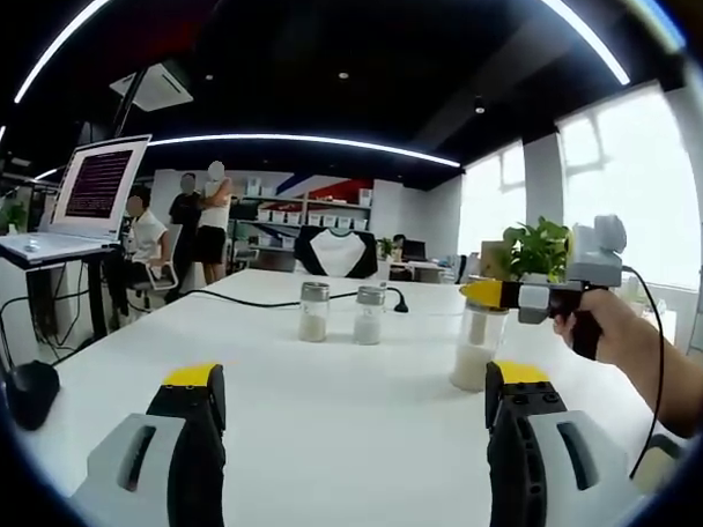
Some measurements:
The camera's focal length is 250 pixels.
Out of the surface at [364, 168] and the plant @ [538, 249], closest to the camera is the plant @ [538, 249].
Out of the table @ [349, 447] and the surface at [509, 104], closest to the camera is the table @ [349, 447].
Out of the surface at [303, 177] and the surface at [163, 140], closest to the camera is the surface at [163, 140].
